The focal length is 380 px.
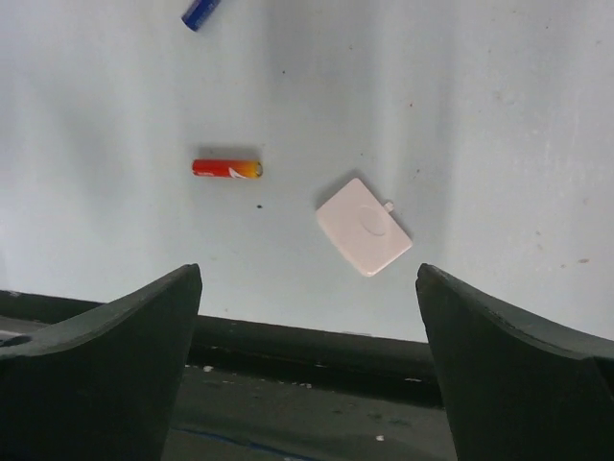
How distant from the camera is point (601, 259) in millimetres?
181

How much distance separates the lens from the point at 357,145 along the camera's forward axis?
7.97 inches

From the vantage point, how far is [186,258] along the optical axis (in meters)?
0.258

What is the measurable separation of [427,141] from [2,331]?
1.291 feet

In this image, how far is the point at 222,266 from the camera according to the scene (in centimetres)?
25.0

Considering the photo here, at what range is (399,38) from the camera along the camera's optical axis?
0.183 m

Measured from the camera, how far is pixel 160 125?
23.7 cm

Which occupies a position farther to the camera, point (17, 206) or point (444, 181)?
point (17, 206)

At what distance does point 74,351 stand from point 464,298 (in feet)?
0.317

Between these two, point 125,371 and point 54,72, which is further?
point 54,72

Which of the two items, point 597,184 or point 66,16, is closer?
point 597,184

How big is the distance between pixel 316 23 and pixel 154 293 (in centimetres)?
15.7

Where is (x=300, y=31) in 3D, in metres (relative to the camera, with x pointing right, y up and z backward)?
(-0.006, 0.106, -0.196)

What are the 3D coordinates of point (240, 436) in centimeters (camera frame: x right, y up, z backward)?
(-5.4, -15.4, -28.2)

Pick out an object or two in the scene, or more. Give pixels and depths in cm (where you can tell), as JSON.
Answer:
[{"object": "small white rounded cover plate", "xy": [364, 226], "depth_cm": 21.2}, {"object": "blue-purple battery", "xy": [200, 12]}, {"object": "red battery", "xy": [227, 168], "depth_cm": 22.0}, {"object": "dark ledge", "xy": [307, 336], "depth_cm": 26.3}]

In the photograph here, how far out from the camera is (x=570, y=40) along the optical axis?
162 mm

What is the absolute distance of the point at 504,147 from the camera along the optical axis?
0.181 metres

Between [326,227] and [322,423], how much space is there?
13.9 centimetres
